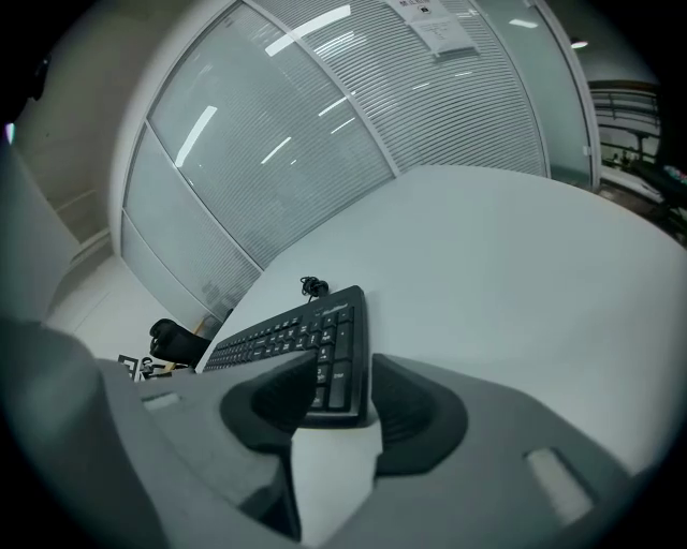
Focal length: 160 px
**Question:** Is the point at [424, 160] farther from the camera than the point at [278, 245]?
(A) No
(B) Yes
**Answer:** A

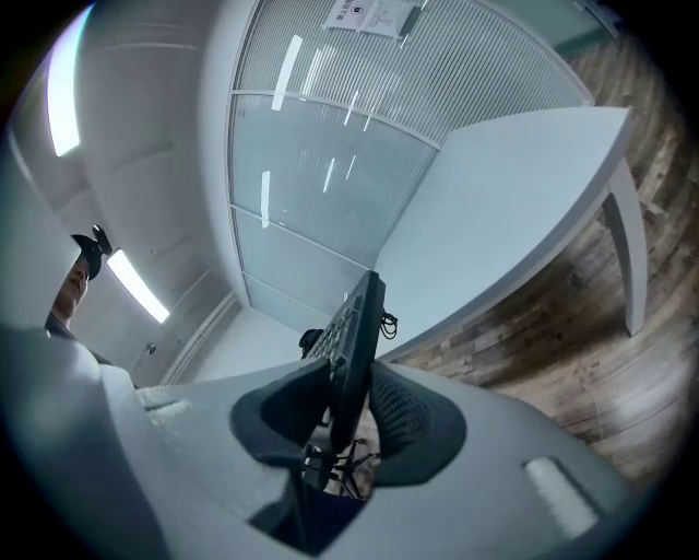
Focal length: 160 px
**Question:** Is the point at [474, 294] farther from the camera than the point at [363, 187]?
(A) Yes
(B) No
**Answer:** B

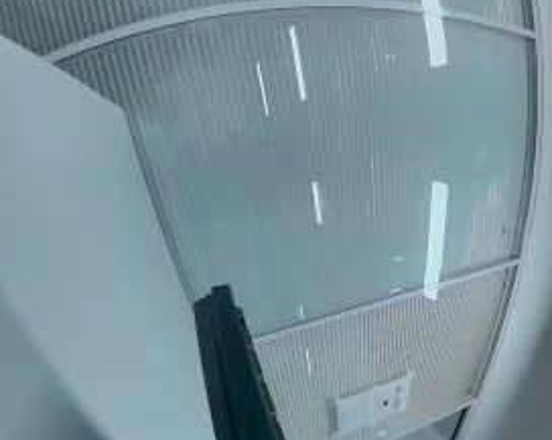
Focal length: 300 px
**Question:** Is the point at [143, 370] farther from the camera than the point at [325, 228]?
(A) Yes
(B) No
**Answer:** B

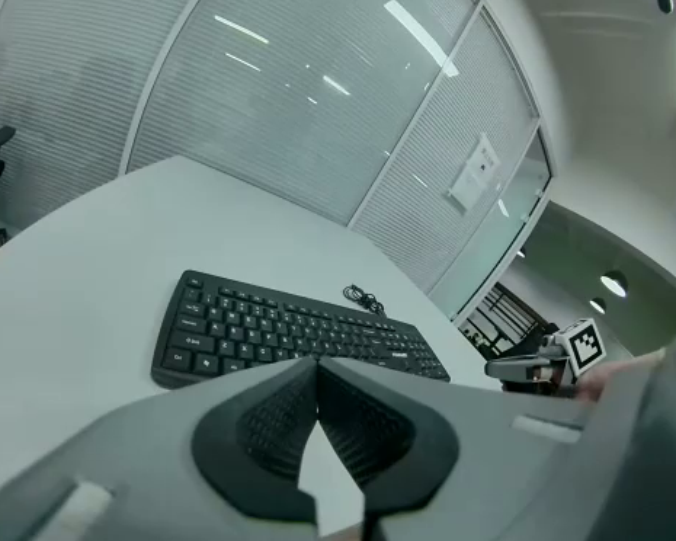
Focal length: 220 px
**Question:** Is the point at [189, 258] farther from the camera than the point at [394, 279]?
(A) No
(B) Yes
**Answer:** A

